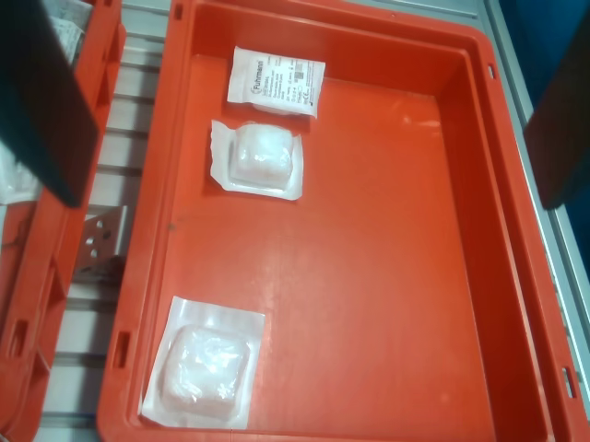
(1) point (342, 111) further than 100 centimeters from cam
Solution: Nope
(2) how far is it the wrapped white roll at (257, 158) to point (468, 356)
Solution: About 23.2 centimeters
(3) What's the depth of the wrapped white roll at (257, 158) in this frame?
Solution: About 46.5 centimeters
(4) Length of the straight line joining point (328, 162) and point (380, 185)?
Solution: About 5.2 centimeters
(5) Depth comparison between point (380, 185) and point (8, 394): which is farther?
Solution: Point (380, 185)
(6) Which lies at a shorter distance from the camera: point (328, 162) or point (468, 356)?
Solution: Point (468, 356)
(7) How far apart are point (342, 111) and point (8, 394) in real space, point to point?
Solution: About 38.0 centimeters
